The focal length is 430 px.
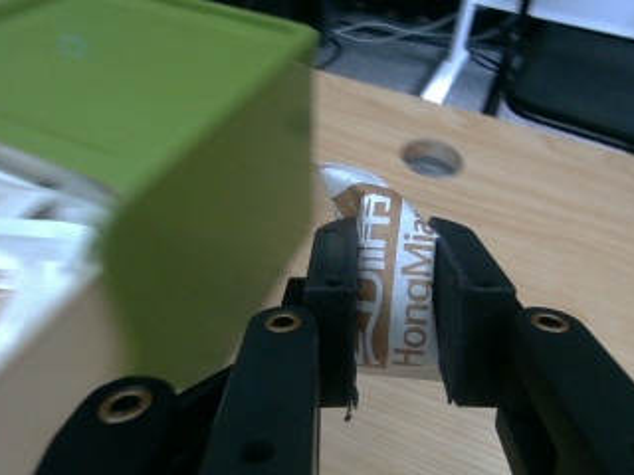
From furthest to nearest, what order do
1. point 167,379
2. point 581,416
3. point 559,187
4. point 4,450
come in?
point 559,187, point 167,379, point 4,450, point 581,416

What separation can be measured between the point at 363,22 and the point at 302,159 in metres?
1.891

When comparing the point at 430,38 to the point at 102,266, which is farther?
the point at 430,38

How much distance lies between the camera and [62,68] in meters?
0.170

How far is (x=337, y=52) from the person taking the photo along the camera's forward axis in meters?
1.714

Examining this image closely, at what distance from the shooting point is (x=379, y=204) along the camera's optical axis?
0.095m

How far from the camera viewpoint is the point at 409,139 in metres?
0.355

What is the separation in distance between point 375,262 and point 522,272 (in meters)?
0.209

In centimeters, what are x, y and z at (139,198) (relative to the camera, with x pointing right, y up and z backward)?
(-4.8, 1.1, -12.2)

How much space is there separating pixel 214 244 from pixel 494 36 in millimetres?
1888

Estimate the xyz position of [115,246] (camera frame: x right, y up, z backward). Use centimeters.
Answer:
(-5.4, -0.2, -12.0)

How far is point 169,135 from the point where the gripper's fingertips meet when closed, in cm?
7.9

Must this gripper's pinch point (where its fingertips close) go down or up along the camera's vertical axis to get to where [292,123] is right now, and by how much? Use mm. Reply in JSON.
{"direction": "up", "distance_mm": 59}

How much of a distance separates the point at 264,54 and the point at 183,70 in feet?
0.111

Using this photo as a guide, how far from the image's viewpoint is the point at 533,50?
2.839 ft

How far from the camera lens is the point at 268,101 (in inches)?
6.76

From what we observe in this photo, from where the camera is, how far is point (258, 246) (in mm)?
210

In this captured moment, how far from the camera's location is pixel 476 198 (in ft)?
1.012

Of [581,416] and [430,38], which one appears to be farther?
[430,38]

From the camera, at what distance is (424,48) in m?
1.765

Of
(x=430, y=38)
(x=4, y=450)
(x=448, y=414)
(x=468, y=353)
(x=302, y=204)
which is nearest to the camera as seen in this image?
(x=468, y=353)

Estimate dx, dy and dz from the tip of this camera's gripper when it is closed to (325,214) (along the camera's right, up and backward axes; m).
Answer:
(-0.010, 0.022, -0.183)

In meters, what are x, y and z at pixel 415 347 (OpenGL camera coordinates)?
(0.021, -0.023, -0.089)

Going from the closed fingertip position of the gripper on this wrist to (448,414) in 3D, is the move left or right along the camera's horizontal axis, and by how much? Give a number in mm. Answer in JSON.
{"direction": "right", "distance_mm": 47}

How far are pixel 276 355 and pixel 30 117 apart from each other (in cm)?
12.9

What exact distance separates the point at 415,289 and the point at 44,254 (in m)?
0.129

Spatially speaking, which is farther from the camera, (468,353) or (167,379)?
(167,379)
